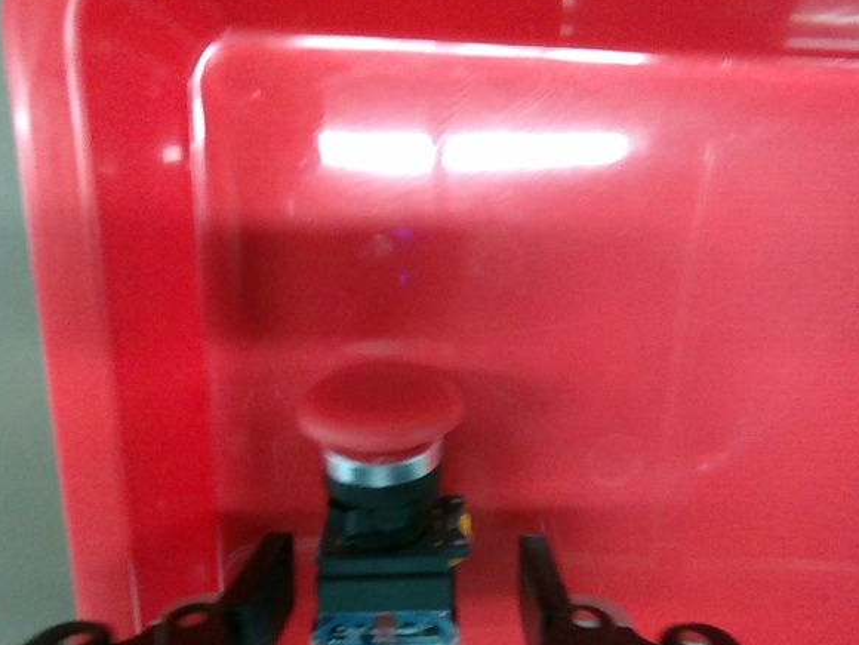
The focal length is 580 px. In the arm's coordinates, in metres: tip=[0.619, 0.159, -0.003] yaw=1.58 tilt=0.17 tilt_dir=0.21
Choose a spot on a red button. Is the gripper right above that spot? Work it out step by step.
Red button: at (381, 493)
Where the gripper would land: (405, 560)
Offset right in the picture ≈ -0.004 m
Offset up in the picture ≈ 0.036 m
Picture right, in the arm's axes = (cos(yaw), sin(yaw)) = (cos(1.58), sin(1.58)) = (-0.009, 1.000)
Picture up, in the arm's axes = (-sin(yaw), cos(yaw)) = (-1.000, -0.009)
Move = offset right × picture right + offset up × picture up = -0.004 × (-0.009, 1.000) + 0.036 × (-1.000, -0.009) = (-0.036, -0.004) m
Goal = tip + move = (0.619, 0.159) + (-0.036, -0.004) = (0.583, 0.155) m
Length of the move = √((-0.036)² + (-0.004)²) = 0.036 m
Lined up (within 0.02 m)? 0.036 ≥ 0.02, so no
